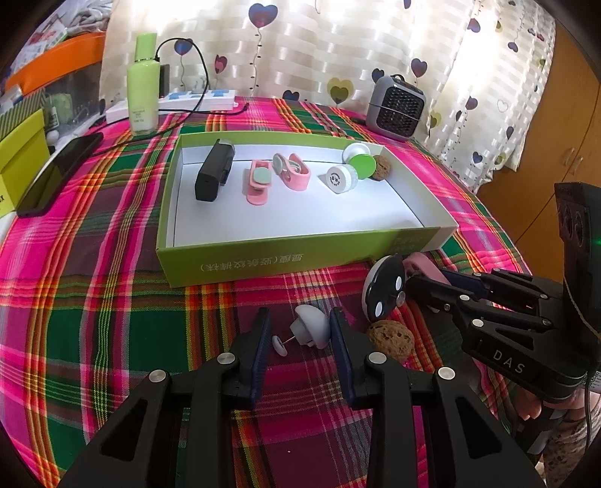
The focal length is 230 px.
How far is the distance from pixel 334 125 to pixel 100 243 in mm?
403

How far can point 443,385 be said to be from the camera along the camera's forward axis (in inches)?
2.25

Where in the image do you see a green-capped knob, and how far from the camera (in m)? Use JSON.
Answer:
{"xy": [361, 165], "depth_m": 0.232}

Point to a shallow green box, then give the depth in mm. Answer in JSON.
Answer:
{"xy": [262, 262], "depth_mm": 129}

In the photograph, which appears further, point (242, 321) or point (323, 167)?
point (323, 167)

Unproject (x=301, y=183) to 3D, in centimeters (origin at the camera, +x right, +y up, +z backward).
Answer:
(0.2, 6.5, -20.2)

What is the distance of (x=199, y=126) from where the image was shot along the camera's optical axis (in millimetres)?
270

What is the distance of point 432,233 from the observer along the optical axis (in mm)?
172

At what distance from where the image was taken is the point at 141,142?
0.224m

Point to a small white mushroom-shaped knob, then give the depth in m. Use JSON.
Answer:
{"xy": [311, 330], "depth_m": 0.106}

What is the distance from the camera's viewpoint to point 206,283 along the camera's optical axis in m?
0.128

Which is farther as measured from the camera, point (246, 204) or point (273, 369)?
point (246, 204)

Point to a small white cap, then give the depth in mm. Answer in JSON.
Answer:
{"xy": [279, 344], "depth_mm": 119}

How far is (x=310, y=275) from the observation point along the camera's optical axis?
6.01 inches

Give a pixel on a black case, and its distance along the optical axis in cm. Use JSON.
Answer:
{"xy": [214, 175], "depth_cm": 15.9}

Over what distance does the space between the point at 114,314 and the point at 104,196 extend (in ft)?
0.428

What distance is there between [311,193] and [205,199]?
9.7cm

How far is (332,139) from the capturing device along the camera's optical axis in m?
0.234

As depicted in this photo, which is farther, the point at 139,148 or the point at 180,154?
the point at 139,148

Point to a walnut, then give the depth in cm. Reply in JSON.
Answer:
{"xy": [382, 168], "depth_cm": 24.3}

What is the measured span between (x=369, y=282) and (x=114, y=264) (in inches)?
6.56

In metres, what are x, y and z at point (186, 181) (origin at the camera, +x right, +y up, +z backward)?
(-0.104, 0.068, -0.186)

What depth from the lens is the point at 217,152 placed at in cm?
17.8
